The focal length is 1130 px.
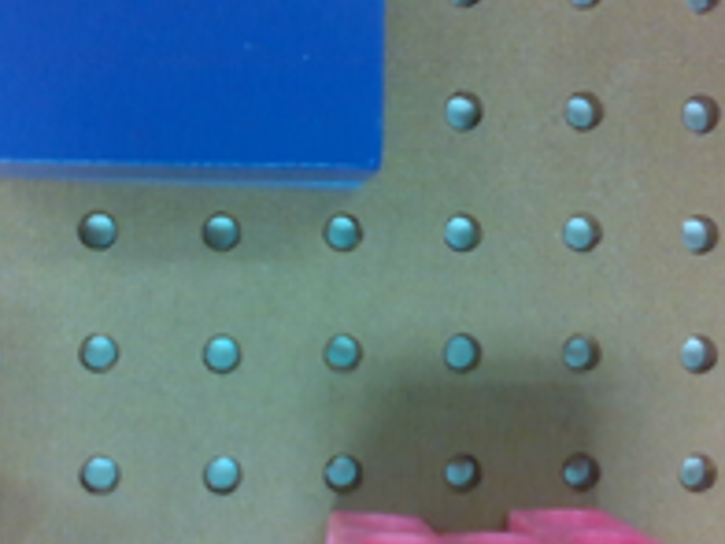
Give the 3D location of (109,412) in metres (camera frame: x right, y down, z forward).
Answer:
(-0.052, 0.029, 0.231)

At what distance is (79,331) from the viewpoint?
230mm

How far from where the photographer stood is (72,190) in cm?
23.1

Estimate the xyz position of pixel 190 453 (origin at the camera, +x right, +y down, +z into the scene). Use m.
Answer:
(-0.036, 0.038, 0.233)

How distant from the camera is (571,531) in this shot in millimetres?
222

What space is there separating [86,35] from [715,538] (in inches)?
6.53

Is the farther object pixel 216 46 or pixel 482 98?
pixel 482 98

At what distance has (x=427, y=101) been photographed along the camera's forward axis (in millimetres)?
241

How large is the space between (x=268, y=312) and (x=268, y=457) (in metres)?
0.030

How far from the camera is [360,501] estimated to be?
237 mm

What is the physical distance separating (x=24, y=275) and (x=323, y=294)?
0.203 feet

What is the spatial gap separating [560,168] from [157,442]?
102 mm

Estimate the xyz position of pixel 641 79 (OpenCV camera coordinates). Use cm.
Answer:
(5.9, -4.0, 24.8)

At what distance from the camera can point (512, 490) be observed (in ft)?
0.794

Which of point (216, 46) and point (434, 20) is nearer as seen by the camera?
point (216, 46)

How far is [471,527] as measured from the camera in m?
0.240

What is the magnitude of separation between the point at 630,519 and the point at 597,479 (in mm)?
11

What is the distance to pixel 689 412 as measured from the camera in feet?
0.813

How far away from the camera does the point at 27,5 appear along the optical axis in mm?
201

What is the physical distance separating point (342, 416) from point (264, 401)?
0.017 m
